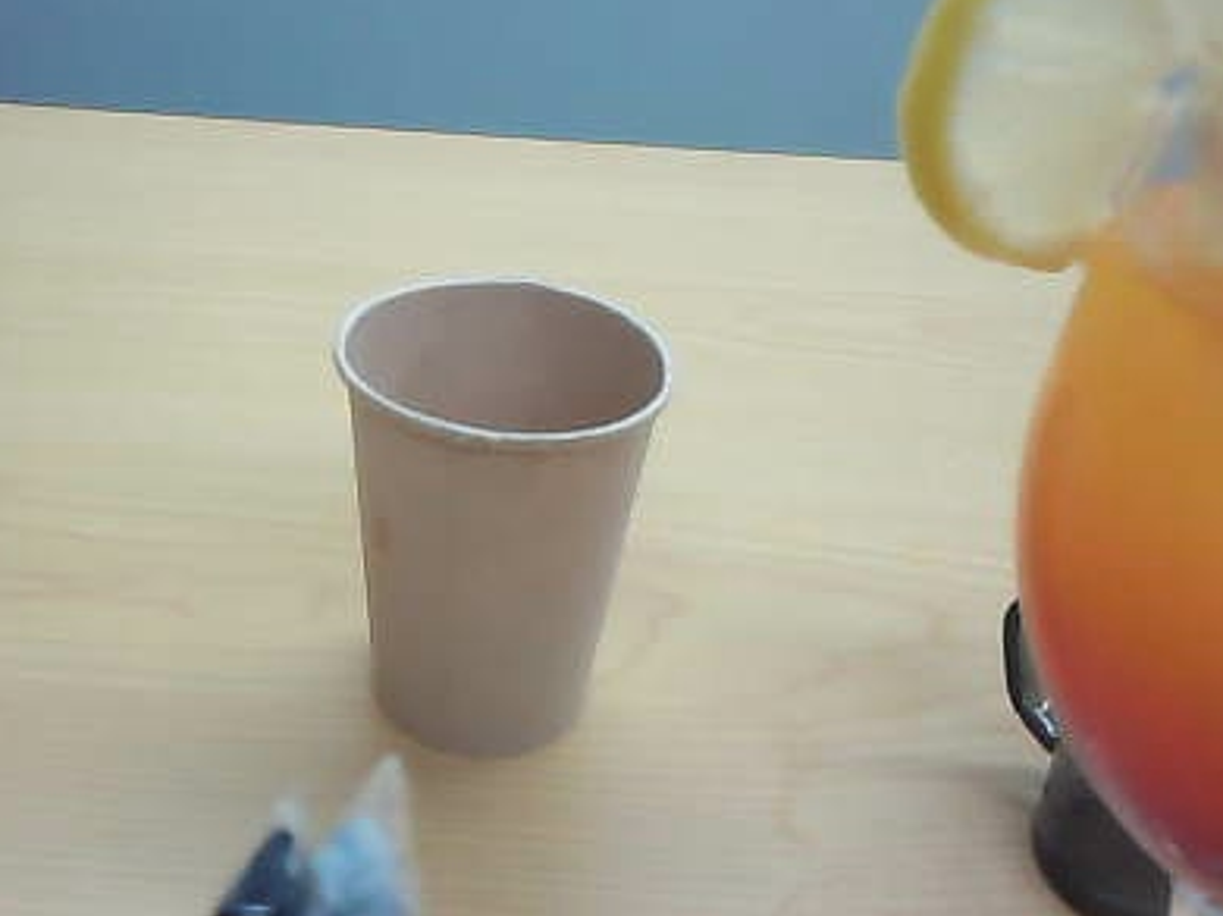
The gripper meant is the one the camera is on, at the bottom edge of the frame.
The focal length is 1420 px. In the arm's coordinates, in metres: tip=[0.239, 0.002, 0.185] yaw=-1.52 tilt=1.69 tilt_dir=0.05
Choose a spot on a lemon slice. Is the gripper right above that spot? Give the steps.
Lemon slice: at (1183, 4)
Going straight down, the gripper lands: below the image
Offset right in the image ~ 0.086 m
Offset up in the image ~ 0.079 m
Image right, in the arm's axes = (cos(yaw), sin(yaw)) = (cos(-1.52), sin(-1.52)) = (0.051, -0.999)
Image up, in the arm's axes = (-sin(yaw), cos(yaw)) = (0.999, 0.051)
Move = offset right * image right + offset up * image up = 0.086 * (0.051, -0.999) + 0.079 * (0.999, 0.051) = (0.083, -0.082) m
Target = tip + move = (0.239, 0.002) + (0.083, -0.082) = (0.322, -0.080) m
Length of the move = sqrt(0.083**2 + (-0.082)**2) = 0.117 m
Lined up (within 0.02 m)? 0.117 >= 0.02, so no
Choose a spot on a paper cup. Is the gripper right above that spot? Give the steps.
Paper cup: at (506, 396)
Going straight down, the gripper lands: below the image
Offset right in the image ~ 0.023 m
Offset up in the image ~ 0.244 m
Image right, in the arm's axes = (cos(yaw), sin(yaw)) = (cos(-1.52), sin(-1.52)) = (0.051, -0.999)
Image up, in the arm's axes = (-sin(yaw), cos(yaw)) = (0.999, 0.051)
Move = offset right * image right + offset up * image up = 0.023 * (0.051, -0.999) + 0.244 * (0.999, 0.051) = (0.245, -0.011) m
Target = tip + move = (0.239, 0.002) + (0.245, -0.011) = (0.484, -0.009) m
Length of the move = sqrt(0.245**2 + (-0.011)**2) = 0.245 m
Lined up (within 0.02 m)? 0.245 >= 0.02, so no
